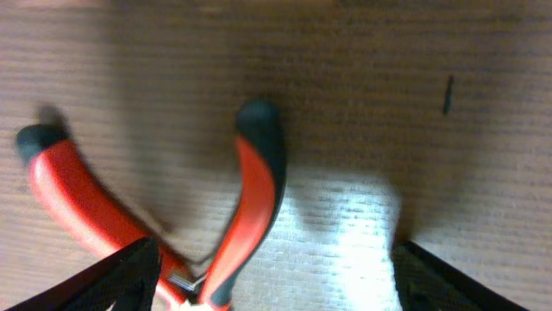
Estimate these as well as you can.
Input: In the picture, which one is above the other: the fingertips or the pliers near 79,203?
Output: the pliers near 79,203
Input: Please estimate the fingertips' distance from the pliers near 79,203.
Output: about 6.7 centimetres
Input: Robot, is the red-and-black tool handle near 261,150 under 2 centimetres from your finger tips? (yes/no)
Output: no
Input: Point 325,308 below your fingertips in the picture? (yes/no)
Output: yes
